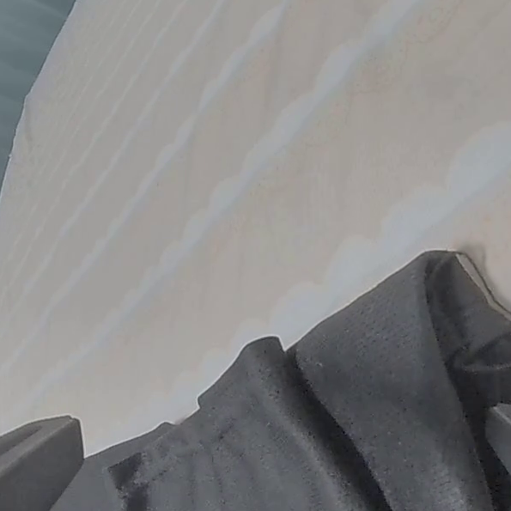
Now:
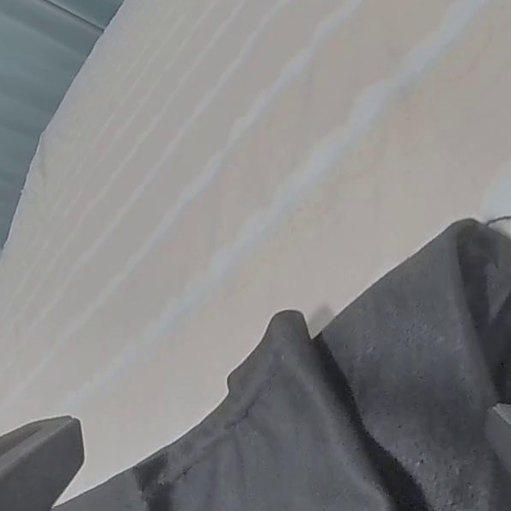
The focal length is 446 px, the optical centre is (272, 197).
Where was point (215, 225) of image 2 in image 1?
[187, 192]
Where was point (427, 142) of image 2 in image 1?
[394, 110]
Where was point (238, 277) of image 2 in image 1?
[209, 247]
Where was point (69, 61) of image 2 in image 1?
[51, 20]
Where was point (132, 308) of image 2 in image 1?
[113, 276]
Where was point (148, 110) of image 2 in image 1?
[124, 71]
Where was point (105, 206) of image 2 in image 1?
[86, 171]
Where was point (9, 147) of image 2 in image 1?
out of view
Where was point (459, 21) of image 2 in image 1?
out of view
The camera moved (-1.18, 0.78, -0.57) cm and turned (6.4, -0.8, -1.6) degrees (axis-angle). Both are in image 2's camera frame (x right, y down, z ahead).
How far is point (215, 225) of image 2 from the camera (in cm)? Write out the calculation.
Same point in image 1: (187, 192)
Lens distortion: small
Corrected for the turn = (187, 192) rotated by (-6.4, 0.8, 1.6) degrees = (193, 240)
Shift in x = 193 - 215 = -22 px
Pixels from centre = 193 - 272 = -79 px
Depth = (focal length · move right - pixels from centre · move ahead) / shift = (446 · (-1.18) - (-79) · (-0.57)) / (-22) = (-526.28 - 45.03) / (-22) = -571.31 / (-22) = 26.0 cm
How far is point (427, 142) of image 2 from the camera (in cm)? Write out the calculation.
Same point in image 1: (394, 110)
Lens distortion: too large to triangulate
Depth by eye ≈ 16.0 cm
